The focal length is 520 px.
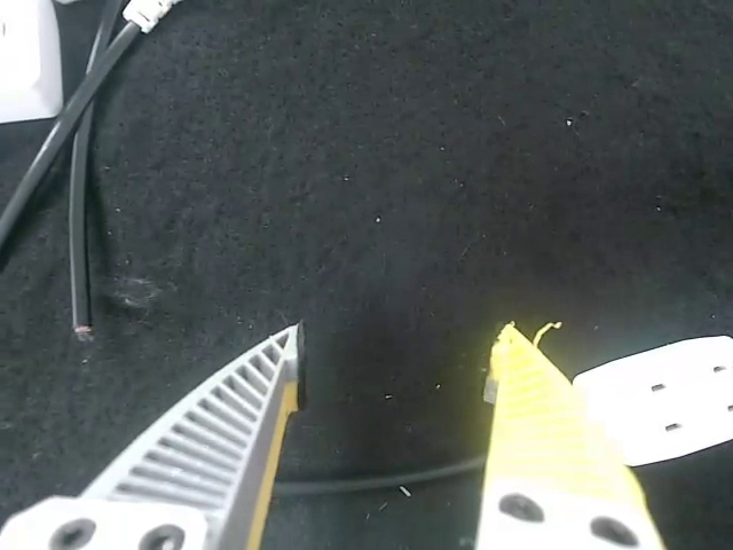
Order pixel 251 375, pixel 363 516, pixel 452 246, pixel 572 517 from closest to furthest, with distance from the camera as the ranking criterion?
pixel 572 517 → pixel 251 375 → pixel 363 516 → pixel 452 246

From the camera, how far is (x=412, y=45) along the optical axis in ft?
0.640

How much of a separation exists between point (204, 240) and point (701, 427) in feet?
0.527

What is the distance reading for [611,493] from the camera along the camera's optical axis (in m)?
0.076

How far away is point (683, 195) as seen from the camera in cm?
19.3

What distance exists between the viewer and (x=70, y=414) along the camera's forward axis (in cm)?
15.1

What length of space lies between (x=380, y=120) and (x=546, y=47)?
0.075m

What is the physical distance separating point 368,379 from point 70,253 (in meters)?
0.099

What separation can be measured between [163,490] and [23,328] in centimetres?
10.0

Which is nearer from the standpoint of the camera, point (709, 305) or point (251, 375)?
point (251, 375)

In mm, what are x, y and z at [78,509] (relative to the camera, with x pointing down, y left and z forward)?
(35, 39, 75)

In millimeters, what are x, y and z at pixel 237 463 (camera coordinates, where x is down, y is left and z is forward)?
(34, 20, 91)

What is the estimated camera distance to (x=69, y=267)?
16.0cm

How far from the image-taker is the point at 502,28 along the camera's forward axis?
0.663 ft

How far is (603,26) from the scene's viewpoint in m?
0.209

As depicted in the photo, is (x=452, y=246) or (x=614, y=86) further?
(x=614, y=86)

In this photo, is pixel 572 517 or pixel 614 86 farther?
pixel 614 86

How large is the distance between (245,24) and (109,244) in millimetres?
92

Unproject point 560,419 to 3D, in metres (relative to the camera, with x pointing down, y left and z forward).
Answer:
(0.028, -0.038, 0.095)

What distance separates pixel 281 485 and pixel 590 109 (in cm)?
17.2

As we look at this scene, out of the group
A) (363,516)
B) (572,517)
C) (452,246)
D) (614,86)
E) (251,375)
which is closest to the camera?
(572,517)

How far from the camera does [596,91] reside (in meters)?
0.200

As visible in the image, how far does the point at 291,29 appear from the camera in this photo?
0.624 ft
